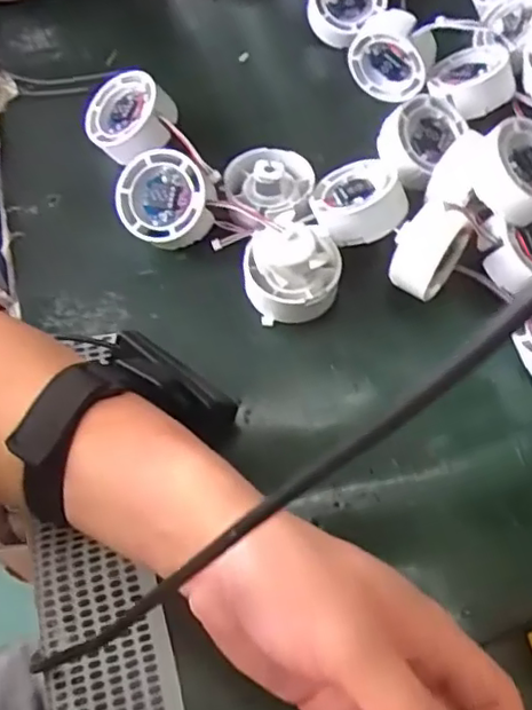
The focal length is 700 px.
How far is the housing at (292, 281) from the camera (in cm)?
39.6
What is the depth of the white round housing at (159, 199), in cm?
42.2
